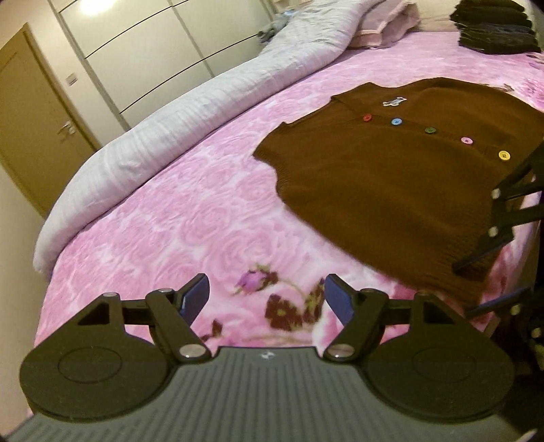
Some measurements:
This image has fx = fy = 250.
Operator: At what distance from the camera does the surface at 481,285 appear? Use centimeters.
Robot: approximately 15.1 centimetres
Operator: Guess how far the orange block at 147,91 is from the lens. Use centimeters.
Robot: no orange block in this image
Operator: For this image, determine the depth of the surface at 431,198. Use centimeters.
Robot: approximately 23.1 centimetres
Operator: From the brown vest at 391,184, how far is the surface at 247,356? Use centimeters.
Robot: approximately 27.1 centimetres
